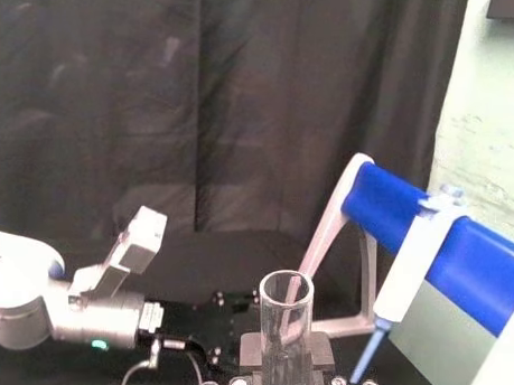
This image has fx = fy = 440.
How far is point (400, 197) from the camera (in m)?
0.47
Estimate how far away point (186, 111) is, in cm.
79.6
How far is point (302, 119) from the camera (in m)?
0.88
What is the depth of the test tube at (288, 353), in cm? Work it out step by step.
Physical size ≈ 1.7 cm
Edge pixels: (262, 353), (309, 353)
Size in the image = 309 - 262 = 47 px
Depth = focal length * physical size / size in the image = 440 * 1.7 / 47 = 15.9 cm
